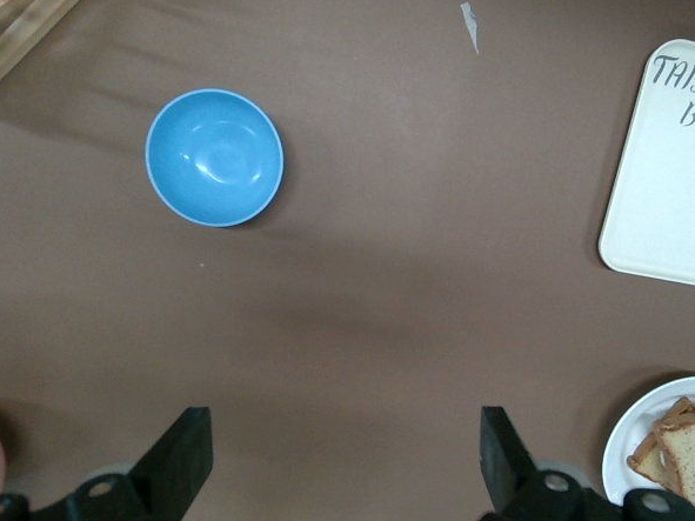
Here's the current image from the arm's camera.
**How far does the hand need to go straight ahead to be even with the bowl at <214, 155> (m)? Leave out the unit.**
0.333

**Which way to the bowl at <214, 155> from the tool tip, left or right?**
left

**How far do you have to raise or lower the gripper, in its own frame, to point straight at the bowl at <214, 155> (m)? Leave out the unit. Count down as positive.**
-0.128

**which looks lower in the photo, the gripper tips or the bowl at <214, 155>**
the gripper tips

